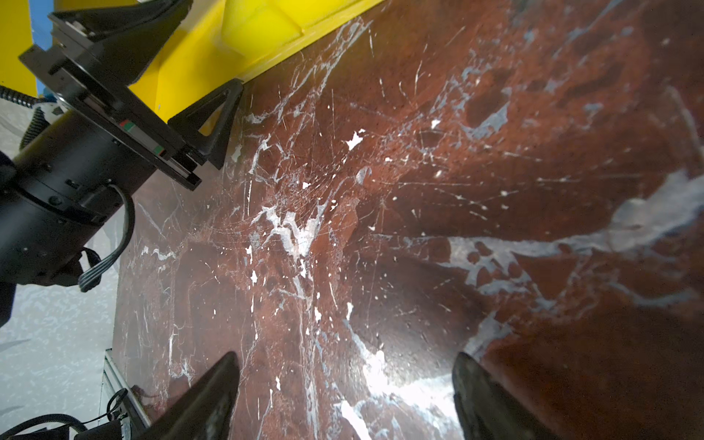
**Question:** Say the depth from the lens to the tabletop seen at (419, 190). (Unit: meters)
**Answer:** About 0.129 m

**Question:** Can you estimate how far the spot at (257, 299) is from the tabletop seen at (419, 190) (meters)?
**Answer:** About 0.162 m

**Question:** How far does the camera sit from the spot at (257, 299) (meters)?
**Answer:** About 0.214 m

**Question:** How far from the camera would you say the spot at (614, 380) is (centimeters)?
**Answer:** About 8.1 cm

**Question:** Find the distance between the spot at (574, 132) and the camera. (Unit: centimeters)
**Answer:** About 9.2 cm

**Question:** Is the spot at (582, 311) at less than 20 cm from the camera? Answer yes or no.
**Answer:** Yes

